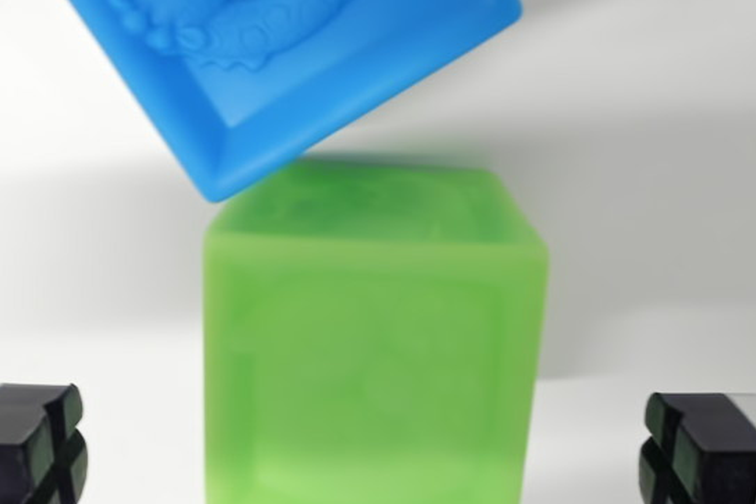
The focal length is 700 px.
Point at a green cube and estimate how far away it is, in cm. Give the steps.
Pixel: (375, 293)
Edges: (205, 345), (536, 358)
Apparent size = √((536 − 205)² + (358 − 345)²) = 331 px
Actual size ≈ 5.2 cm
Distance from the camera = focal length × actual size / apparent size = 700 × 5.2 / 331 = 11.0 cm
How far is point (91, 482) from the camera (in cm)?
18.0
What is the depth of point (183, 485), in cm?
18.0
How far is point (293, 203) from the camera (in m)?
0.126
